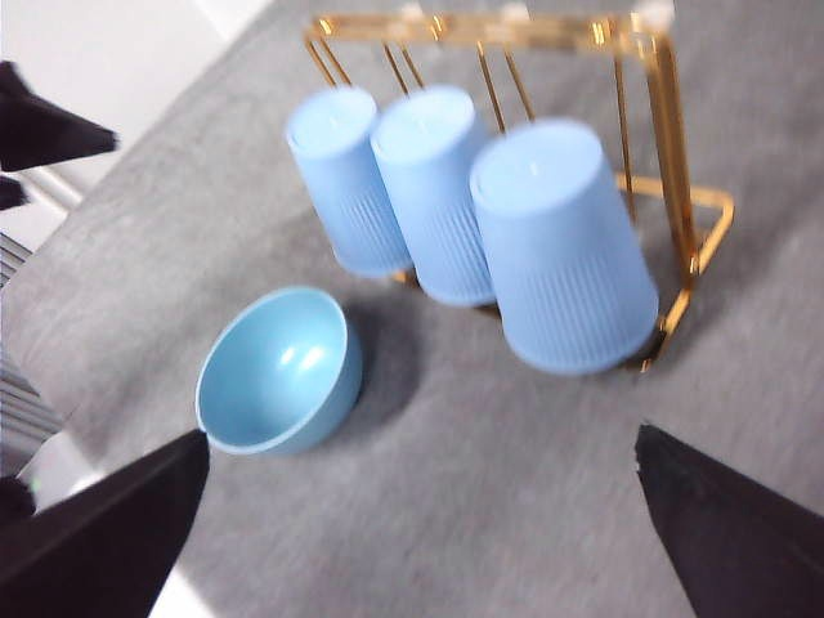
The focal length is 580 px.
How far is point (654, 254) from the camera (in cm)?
36.0
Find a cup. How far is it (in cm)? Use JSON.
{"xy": [576, 292], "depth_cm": 25.3}
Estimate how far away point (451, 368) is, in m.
0.384
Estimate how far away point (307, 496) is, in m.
0.382
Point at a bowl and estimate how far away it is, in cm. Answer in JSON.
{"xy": [278, 383], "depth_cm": 42.8}
